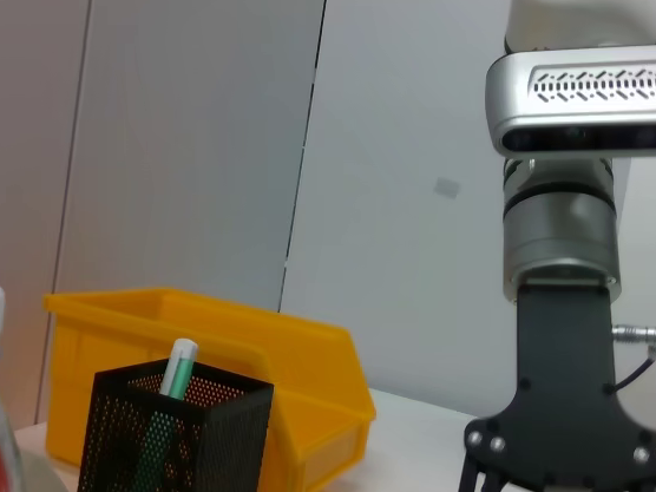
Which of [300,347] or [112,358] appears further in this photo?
[300,347]

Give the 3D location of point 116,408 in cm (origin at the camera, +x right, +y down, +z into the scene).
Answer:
(-10.9, 8.4, 37.2)

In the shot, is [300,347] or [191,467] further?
[300,347]

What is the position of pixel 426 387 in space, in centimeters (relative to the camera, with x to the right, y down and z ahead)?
(12.7, 18.2, 92.1)

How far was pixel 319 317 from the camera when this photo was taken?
97.5 cm

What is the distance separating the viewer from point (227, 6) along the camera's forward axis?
76.7 cm

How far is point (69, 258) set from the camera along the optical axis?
617 mm

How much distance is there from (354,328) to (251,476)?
0.553 meters

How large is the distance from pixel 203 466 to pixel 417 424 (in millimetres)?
465

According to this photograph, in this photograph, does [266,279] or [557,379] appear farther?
[266,279]

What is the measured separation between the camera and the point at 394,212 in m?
0.936

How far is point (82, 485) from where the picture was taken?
38.0 cm

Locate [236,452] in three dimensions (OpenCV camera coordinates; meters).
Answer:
(-0.049, 0.112, 0.389)

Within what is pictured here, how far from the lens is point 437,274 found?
3.004ft

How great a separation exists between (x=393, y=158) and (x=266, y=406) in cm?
57.7

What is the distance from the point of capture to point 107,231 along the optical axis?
655 millimetres

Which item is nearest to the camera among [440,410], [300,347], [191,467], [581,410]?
[581,410]

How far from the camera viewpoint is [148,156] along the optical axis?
2.259 ft

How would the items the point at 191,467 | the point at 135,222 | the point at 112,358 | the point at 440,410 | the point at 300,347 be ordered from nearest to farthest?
the point at 191,467 → the point at 112,358 → the point at 300,347 → the point at 135,222 → the point at 440,410

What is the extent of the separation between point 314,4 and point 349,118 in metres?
0.153

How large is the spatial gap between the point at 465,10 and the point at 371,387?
0.497 m

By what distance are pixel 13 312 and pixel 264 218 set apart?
0.392 m

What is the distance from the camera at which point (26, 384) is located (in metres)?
0.596
